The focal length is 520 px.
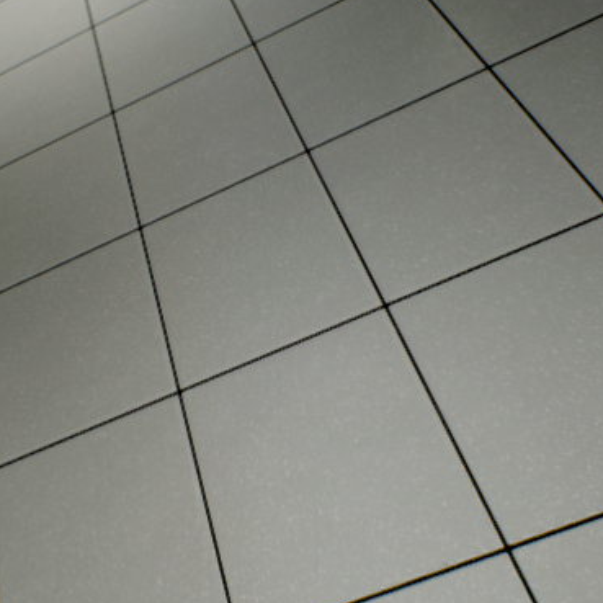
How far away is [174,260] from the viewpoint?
1.34m

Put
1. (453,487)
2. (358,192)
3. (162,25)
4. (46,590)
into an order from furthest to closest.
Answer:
(162,25), (358,192), (46,590), (453,487)

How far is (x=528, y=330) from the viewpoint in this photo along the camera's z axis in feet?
3.52

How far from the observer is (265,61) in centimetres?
158

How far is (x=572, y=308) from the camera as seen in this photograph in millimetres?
1074

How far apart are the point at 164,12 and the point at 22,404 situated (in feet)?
4.66

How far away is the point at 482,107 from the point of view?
1.33 metres

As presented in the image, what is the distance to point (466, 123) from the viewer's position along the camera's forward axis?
4.33 ft

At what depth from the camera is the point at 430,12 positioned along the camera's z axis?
59.4 inches

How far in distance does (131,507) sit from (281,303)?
0.55 m

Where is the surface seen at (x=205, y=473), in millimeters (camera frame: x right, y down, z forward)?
(-206, 359, 1086)

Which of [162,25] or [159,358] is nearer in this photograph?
[159,358]

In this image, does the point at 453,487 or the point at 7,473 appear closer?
the point at 453,487

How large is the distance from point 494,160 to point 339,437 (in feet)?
2.40

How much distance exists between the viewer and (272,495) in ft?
3.41

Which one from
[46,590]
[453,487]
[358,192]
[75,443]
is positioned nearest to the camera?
[453,487]

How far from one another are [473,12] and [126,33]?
1.16 metres

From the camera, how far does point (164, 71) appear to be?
168cm

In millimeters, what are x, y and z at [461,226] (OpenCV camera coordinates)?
(352, -169, 1202)

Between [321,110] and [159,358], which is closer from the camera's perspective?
[159,358]

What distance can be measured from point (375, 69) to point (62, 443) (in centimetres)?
127

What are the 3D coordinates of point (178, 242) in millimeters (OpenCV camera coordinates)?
(-329, -157, 1360)

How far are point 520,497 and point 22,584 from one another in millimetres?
1010
